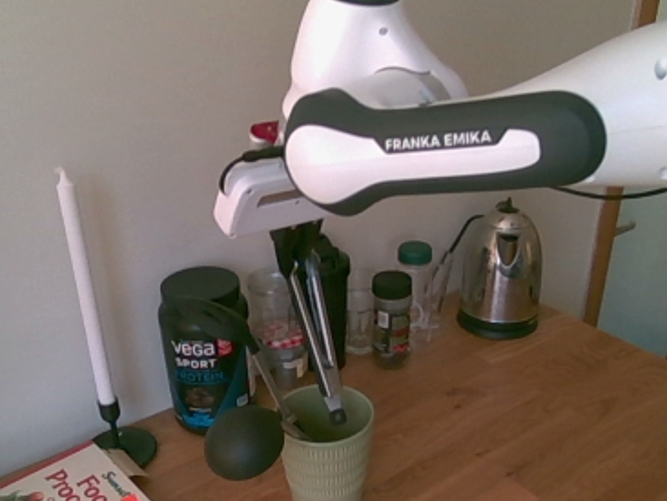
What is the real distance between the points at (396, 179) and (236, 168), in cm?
21.9
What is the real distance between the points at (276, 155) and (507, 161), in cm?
29.0
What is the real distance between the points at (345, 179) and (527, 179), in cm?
14.2
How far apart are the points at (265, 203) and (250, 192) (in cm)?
2.8
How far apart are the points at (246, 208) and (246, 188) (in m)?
0.027
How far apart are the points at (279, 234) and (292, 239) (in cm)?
1.6
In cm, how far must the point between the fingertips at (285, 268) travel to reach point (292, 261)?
2.3
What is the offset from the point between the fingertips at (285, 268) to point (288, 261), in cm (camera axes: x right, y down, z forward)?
0.6, -0.6, -2.8
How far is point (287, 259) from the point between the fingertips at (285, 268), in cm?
3.4
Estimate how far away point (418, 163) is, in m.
0.516
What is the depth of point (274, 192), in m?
0.731
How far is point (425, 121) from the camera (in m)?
0.500
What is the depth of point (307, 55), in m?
0.627
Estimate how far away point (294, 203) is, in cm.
75.6
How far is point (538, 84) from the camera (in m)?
0.468
